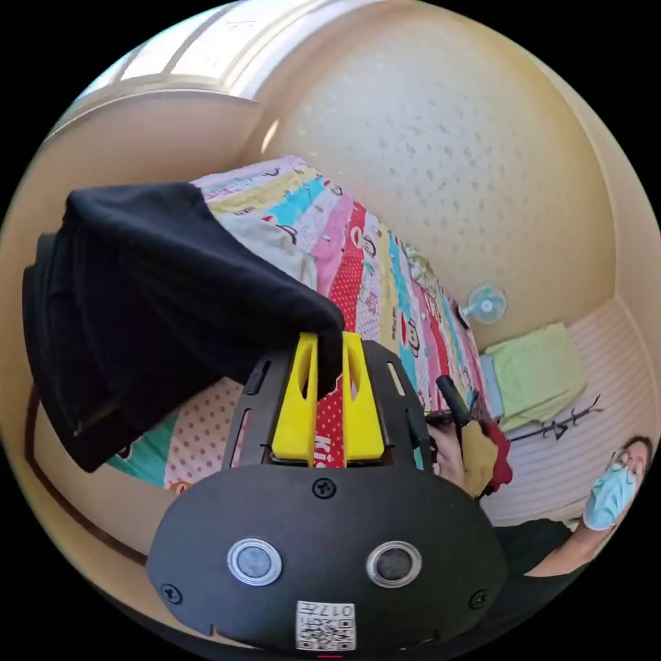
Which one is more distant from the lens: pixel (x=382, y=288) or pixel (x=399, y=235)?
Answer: pixel (x=399, y=235)
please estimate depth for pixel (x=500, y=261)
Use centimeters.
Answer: 115.8cm
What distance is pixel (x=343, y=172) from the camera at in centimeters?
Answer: 101.8cm
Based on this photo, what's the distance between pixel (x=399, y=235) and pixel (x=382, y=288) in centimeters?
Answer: 79.0cm
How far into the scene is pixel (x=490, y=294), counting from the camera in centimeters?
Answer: 118.9cm
